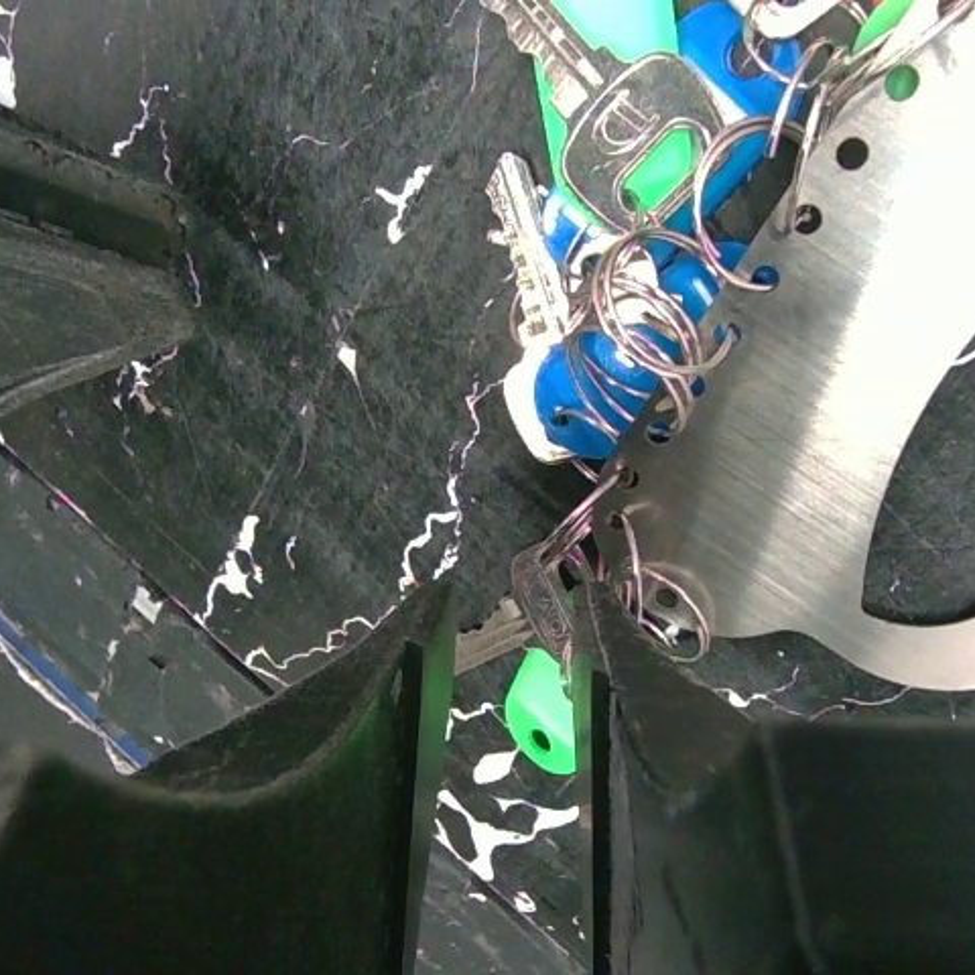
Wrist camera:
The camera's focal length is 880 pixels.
**Question:** whats the distance to the silver key near (543, 326) from the gripper fingers
A: 2.5 cm B: 4.8 cm
**Answer:** B

